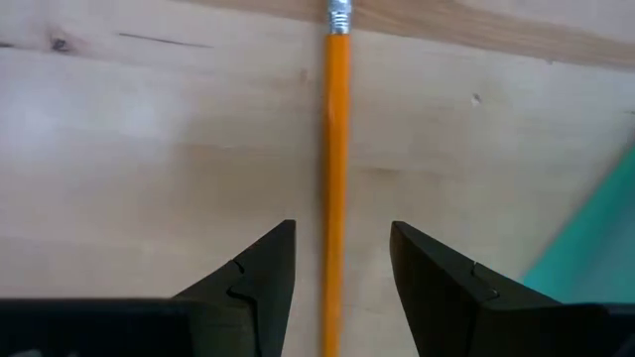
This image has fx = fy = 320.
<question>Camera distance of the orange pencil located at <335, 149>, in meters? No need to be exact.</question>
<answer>0.11 meters.</answer>
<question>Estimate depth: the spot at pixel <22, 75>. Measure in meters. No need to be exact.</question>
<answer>0.10 meters.</answer>
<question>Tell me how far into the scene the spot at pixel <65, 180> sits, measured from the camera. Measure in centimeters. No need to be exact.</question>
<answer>11 centimeters.</answer>
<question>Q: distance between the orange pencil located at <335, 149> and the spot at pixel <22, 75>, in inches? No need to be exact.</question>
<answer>4 inches.</answer>
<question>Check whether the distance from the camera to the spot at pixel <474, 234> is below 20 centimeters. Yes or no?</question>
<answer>Yes.</answer>
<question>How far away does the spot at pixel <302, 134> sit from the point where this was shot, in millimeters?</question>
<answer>109 millimeters.</answer>
